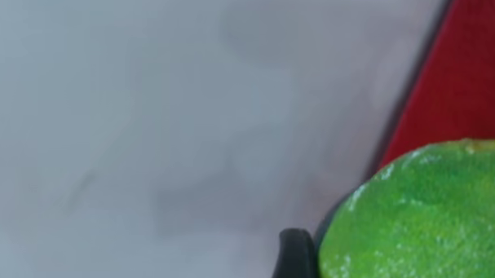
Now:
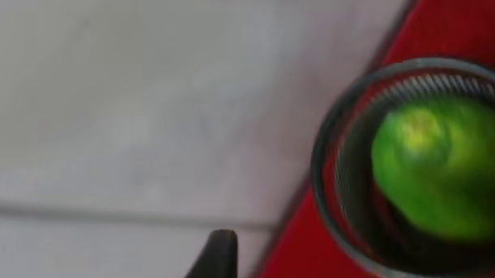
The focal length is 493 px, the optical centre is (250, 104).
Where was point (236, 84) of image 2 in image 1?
[241, 181]
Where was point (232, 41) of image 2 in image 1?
[236, 141]
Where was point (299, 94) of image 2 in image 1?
[302, 188]
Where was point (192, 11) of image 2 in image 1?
[198, 115]
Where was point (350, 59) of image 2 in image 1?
[348, 152]
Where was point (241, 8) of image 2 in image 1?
[243, 110]
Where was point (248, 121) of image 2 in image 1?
[254, 215]
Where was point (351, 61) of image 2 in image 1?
[349, 154]
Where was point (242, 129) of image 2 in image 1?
[249, 223]
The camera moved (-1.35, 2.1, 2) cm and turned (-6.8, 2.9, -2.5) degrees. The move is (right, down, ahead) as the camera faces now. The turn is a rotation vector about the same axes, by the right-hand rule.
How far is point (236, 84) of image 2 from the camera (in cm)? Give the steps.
Same point in image 1: (241, 181)
Lens distortion: small
With the camera's turn undone = (241, 181) rotated by (6.8, -2.9, 2.5) degrees = (214, 121)
Disparity in y = 121 - 84 = 37 px
Pixels from centre = 121 - 104 = 17 px
Depth = (focal length × move down - pixels from centre × move ahead) / disparity = (493 × 2.1 - 17 × 2) / 37 = (1035.3 - 34) / 37 = 1001.3 / 37 = 27.1 cm
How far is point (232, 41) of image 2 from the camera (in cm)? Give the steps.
Same point in image 1: (236, 141)
Lens distortion: small
With the camera's turn undone = (236, 141) rotated by (6.8, -2.9, 2.5) degrees = (211, 81)
Disparity in y = 81 - 41 = 40 px
Pixels from centre = 81 - 104 = -23 px
Depth = (focal length × move down - pixels from centre × move ahead) / disparity = (493 × 2.1 - (-23) × 2) / 40 = (1035.3 - (-46)) / 40 = 1081.3 / 40 = 27.0 cm
